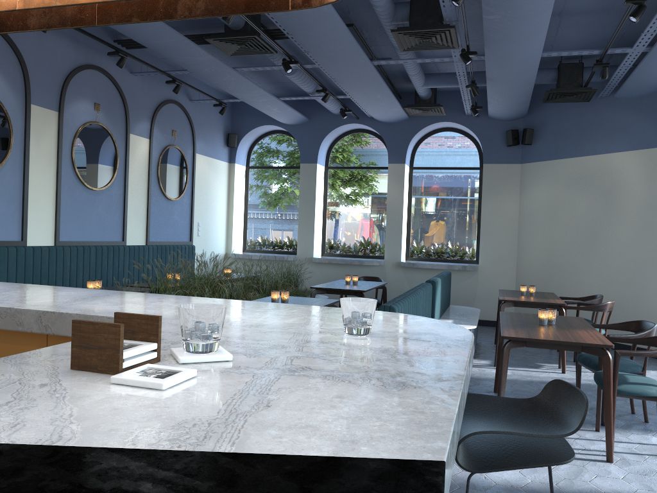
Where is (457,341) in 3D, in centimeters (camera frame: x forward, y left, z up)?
(162, -37, -27)

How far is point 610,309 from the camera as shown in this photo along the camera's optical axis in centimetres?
626

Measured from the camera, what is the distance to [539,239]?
29.1 feet

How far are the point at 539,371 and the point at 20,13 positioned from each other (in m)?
5.73

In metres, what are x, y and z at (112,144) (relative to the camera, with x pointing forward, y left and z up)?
(7.43, 2.82, 1.33)

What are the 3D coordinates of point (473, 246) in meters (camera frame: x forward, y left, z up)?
(9.95, -2.53, -0.01)

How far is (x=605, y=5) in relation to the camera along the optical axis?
5.93 m

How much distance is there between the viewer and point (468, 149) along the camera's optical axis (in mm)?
9964

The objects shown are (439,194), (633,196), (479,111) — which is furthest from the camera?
(439,194)

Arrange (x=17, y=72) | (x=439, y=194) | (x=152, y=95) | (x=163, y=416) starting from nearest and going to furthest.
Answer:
1. (x=163, y=416)
2. (x=17, y=72)
3. (x=152, y=95)
4. (x=439, y=194)

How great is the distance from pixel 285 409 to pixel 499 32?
5.35 m

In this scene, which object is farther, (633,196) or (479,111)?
(479,111)

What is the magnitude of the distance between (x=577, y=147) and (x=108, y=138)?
6548 mm

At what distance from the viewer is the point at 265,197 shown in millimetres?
11041

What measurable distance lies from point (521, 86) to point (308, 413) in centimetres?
721

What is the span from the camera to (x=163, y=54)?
21.5ft

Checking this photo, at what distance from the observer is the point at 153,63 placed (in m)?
8.23

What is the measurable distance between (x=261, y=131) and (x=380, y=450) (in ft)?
34.3

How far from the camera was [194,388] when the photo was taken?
1.04 metres

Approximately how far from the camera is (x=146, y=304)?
2.15 meters

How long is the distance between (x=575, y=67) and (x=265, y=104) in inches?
175

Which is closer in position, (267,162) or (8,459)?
(8,459)
